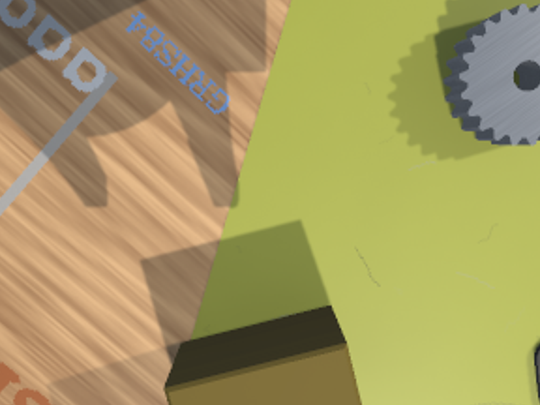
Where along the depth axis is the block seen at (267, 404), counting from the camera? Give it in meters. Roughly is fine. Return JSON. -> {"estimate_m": 0.20}
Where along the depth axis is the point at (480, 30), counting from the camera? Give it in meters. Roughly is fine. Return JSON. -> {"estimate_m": 0.22}
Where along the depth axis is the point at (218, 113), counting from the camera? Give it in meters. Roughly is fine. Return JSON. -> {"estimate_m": 0.23}
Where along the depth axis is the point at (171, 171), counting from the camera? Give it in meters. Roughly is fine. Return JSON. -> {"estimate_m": 0.24}
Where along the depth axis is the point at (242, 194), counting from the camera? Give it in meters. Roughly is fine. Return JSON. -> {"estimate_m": 0.24}
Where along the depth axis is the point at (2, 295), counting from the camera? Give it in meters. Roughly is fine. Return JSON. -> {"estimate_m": 0.24}
